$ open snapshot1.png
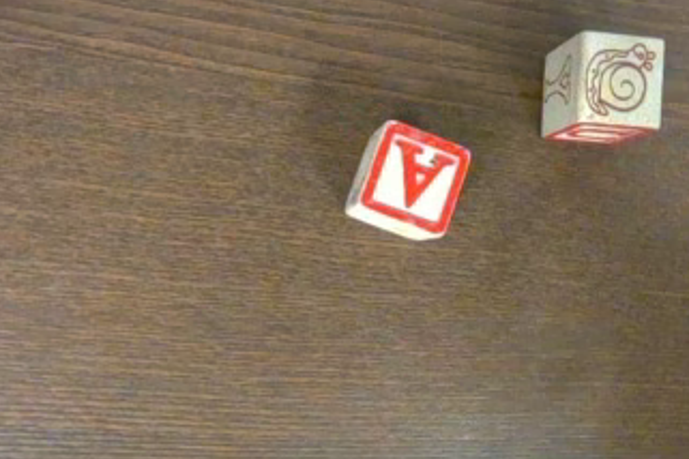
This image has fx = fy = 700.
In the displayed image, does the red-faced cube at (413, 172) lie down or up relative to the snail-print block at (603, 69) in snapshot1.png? down
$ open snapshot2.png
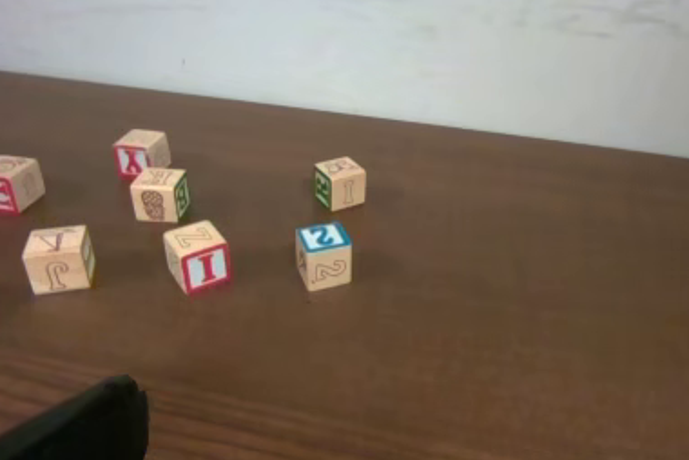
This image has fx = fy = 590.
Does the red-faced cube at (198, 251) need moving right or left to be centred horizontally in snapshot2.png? right
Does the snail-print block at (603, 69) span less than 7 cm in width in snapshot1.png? Yes.
